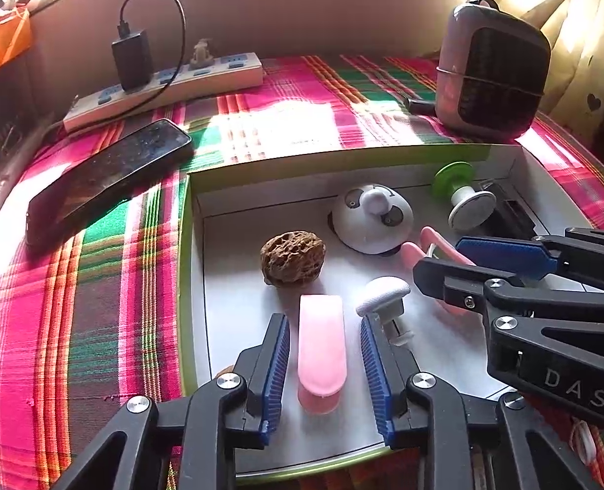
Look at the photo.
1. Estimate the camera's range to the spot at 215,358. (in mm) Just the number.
125
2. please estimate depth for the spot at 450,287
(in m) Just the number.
0.112
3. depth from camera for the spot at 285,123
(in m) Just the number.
0.254
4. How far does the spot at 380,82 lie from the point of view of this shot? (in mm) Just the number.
337
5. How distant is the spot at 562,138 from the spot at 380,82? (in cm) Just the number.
27.6
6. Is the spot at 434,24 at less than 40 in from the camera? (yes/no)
Yes
